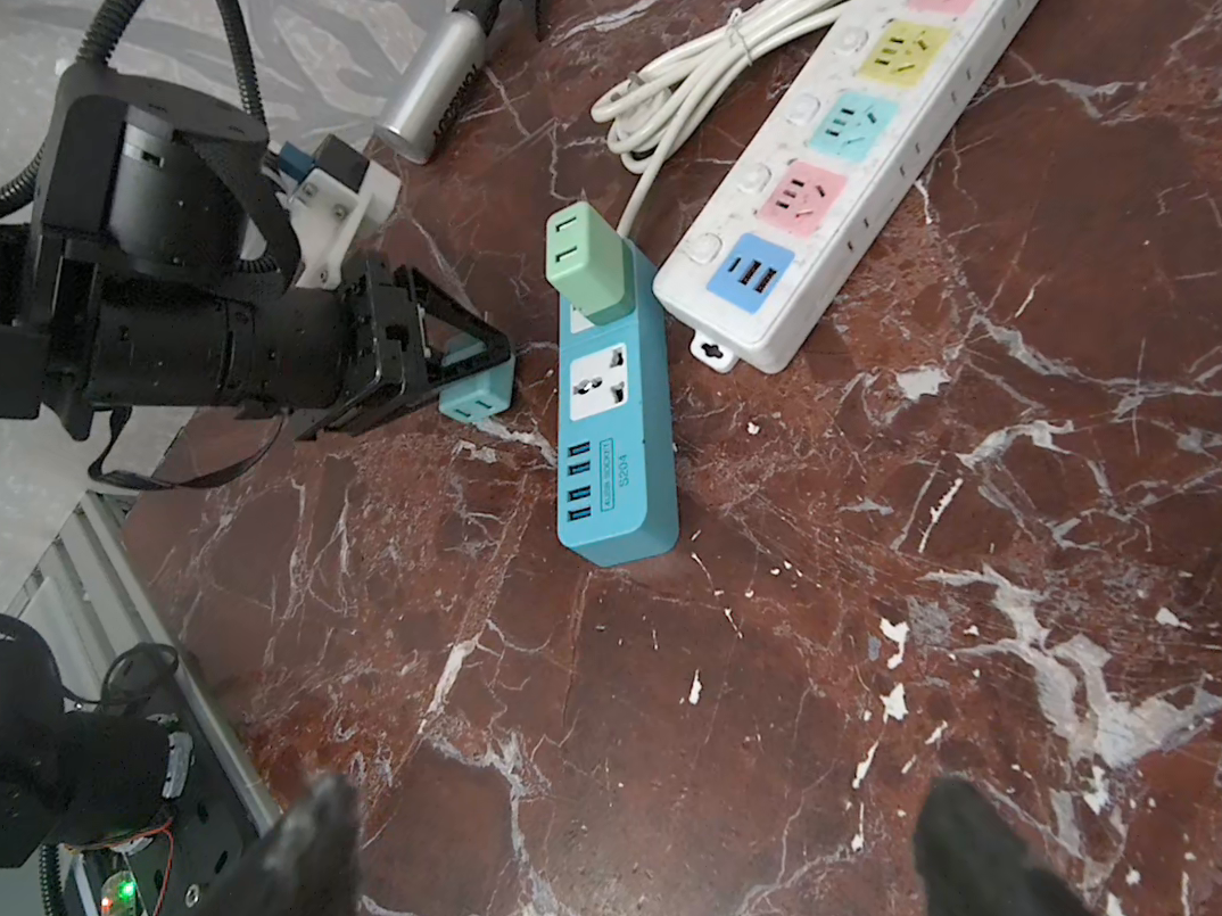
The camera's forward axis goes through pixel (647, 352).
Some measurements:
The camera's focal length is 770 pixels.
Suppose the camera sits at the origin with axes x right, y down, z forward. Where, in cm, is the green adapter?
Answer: (-2.1, -5.1, 36.9)
